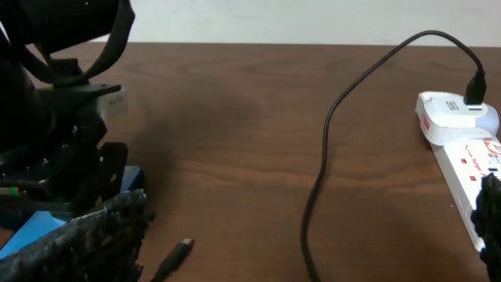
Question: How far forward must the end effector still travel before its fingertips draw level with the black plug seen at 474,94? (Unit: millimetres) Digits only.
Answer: 220

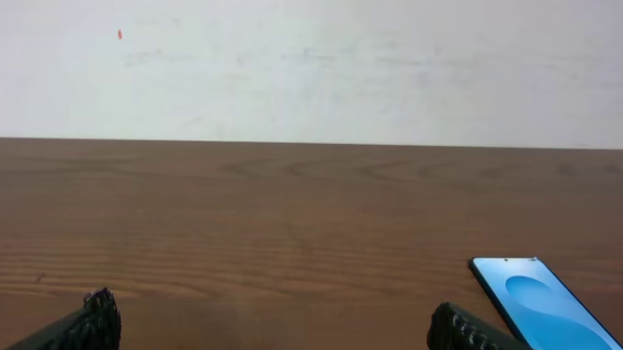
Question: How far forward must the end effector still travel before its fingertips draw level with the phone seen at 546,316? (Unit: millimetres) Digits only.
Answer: 155

